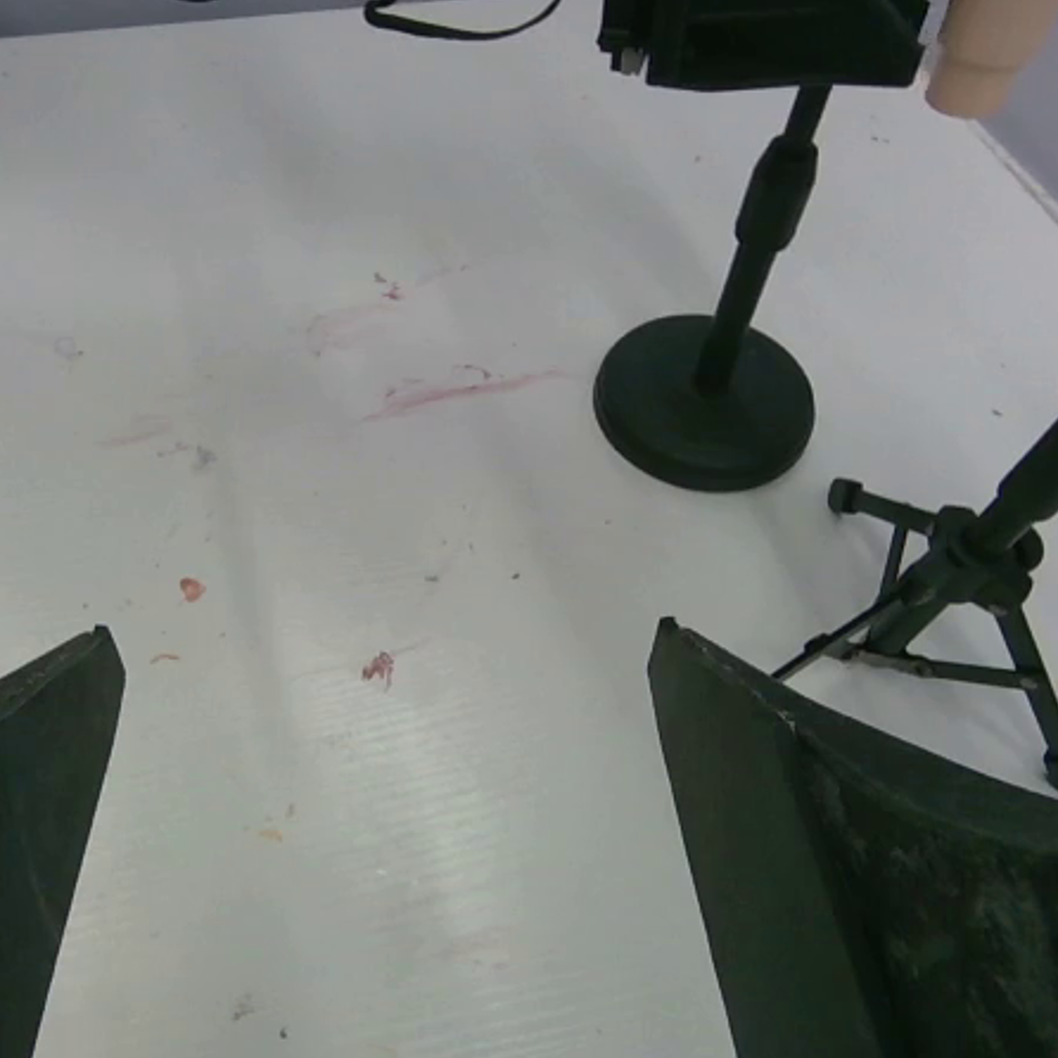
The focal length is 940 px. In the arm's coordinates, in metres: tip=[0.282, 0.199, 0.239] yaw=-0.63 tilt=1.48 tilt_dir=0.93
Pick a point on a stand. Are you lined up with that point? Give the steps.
Stand: pixel (980, 556)
Spot straight below the gripper: (374, 943)
Offset right in the image ≈ 0.204 m
Offset up in the image ≈ 0.102 m
Image right, in the arm's axes = (cos(yaw), sin(yaw)) = (cos(-0.63), sin(-0.63)) = (0.808, -0.589)
Image up, in the arm's axes = (-sin(yaw), cos(yaw)) = (0.589, 0.808)
Move = offset right · image right + offset up · image up = 0.204 · (0.808, -0.589) + 0.102 · (0.589, 0.808) = (0.225, -0.038) m
New position = tip + move = (0.282, 0.199) + (0.225, -0.038) = (0.507, 0.161) m
Distance to move = √(0.225² + (-0.038)²) = 0.228 m
Lined up (within 0.02 m)? 0.228 ≥ 0.02, so no
